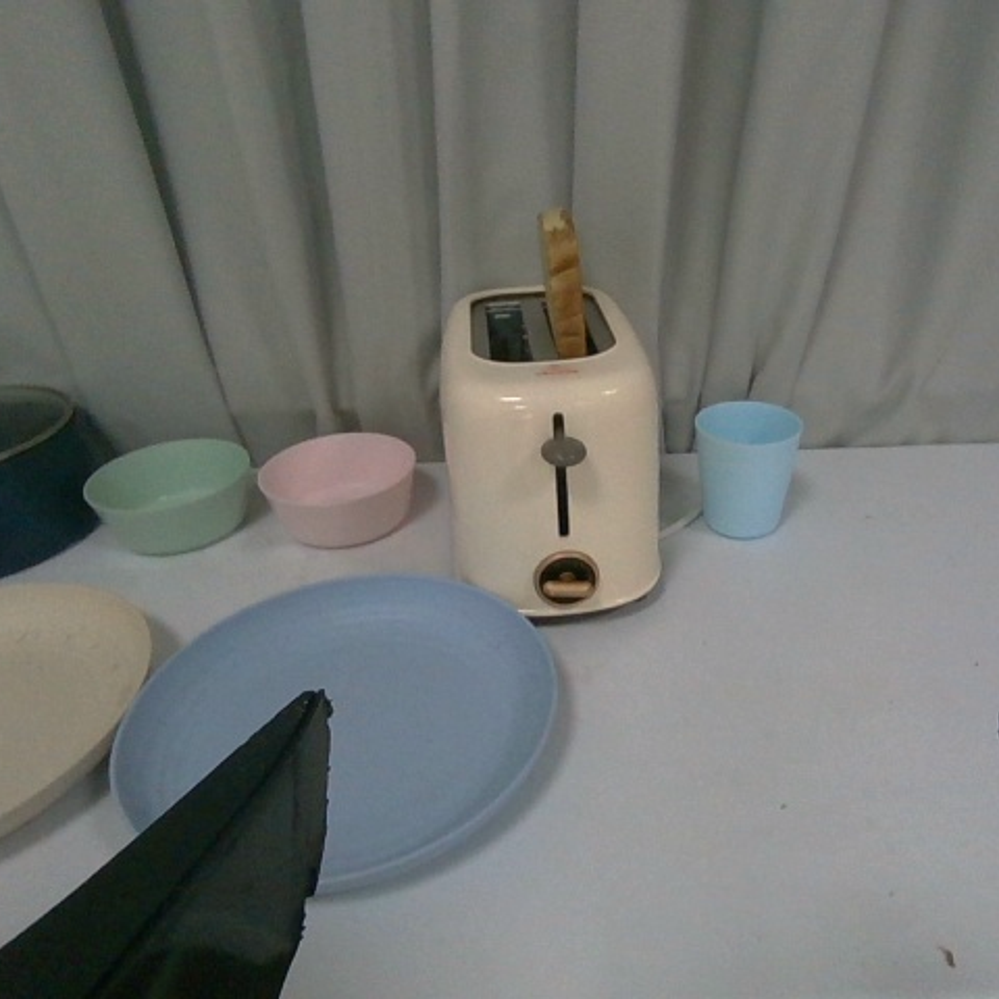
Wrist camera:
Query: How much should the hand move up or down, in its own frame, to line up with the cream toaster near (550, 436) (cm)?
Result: The up/down move of the end effector in its own frame that lines it up with the cream toaster near (550, 436) is 12.7 cm down.
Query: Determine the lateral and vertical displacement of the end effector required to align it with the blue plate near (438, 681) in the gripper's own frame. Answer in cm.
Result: In the tool frame, pointing the fingers straight at the blue plate near (438, 681) calls for a shift of 8.5 cm to the left and 26.3 cm down.
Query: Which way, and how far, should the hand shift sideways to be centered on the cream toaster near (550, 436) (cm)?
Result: For the cream toaster near (550, 436): 1.8 cm to the left.
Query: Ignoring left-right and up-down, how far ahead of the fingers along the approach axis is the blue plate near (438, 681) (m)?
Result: Approx. 0.296 m.
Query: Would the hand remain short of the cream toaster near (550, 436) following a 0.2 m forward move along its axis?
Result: Yes.
